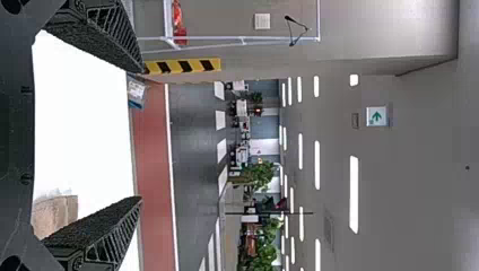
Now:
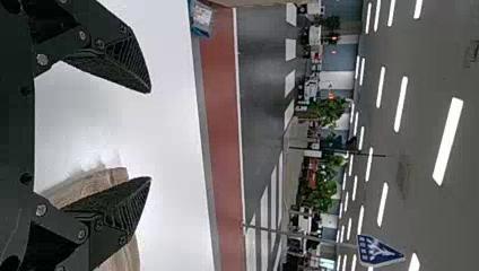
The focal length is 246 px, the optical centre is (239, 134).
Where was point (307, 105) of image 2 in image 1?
[240, 170]
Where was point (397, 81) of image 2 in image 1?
[311, 145]
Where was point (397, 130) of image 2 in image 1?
[318, 188]
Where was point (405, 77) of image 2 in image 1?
[316, 141]
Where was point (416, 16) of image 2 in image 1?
[316, 95]
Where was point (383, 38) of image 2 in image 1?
[297, 111]
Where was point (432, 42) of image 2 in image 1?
[329, 114]
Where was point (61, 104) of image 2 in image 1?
[40, 148]
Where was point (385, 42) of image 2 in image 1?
[299, 114]
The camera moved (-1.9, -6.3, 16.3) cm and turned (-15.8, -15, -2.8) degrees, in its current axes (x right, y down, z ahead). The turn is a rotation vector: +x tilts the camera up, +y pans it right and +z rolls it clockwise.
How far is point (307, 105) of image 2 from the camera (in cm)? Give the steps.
In image 1: (240, 170)
Lens distortion: small
Corrected for the turn = (240, 170) rotated by (15.8, 15, 2.8) degrees = (306, 103)
Shift in y = 103 - 105 = -2 px, too small to triangulate
Depth by eye ≈ 915.9 cm
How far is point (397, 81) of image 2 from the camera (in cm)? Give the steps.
In image 1: (311, 145)
Lens distortion: small
Corrected for the turn = (311, 145) rotated by (15.8, 15, 2.8) degrees = (393, 79)
Shift in x = 393 - 397 = -4 px, too small to triangulate
Depth by eye ≈ 602.3 cm
